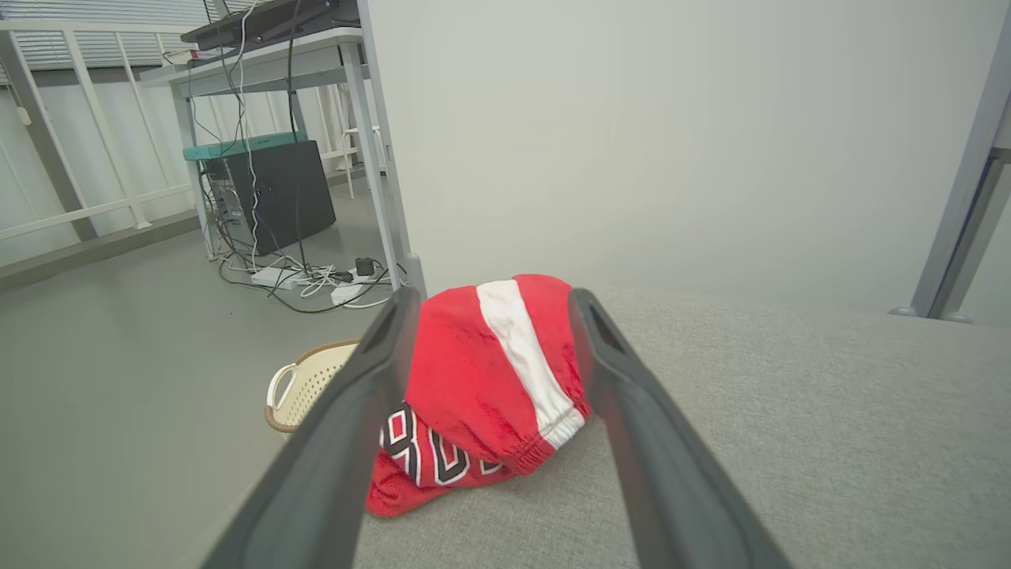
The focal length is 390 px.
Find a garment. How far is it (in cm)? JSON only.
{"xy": [493, 412], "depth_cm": 22.1}
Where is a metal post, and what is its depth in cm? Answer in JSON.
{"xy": [349, 48], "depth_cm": 96.2}
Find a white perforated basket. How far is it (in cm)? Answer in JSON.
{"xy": [313, 368], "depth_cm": 79.5}
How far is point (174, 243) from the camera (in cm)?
220.4
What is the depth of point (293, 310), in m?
1.300
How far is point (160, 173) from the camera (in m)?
2.296
